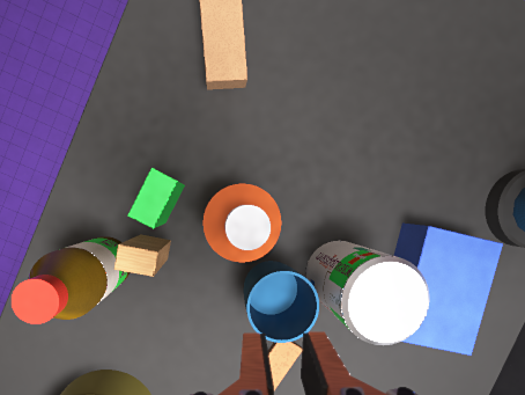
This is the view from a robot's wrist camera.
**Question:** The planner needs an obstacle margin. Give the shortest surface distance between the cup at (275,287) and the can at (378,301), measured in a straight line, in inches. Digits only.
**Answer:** 0.3

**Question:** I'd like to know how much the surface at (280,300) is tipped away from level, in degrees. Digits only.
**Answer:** 0

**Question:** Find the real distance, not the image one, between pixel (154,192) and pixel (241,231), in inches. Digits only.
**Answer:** 4.0

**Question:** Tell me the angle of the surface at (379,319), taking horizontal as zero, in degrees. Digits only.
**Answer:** 0

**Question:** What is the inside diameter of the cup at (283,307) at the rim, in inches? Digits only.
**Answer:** 2.5

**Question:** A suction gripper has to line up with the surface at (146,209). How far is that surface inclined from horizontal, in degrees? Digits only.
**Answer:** 0

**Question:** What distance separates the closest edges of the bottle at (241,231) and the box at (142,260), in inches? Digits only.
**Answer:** 1.7

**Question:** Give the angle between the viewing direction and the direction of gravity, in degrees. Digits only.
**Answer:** 9

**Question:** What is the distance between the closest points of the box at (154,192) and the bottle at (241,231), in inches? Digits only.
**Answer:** 1.3

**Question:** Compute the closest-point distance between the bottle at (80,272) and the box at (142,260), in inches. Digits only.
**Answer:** 0.3

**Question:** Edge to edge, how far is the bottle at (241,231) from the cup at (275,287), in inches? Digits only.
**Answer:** 0.9

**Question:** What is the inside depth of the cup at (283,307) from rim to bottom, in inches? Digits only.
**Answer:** 2.4

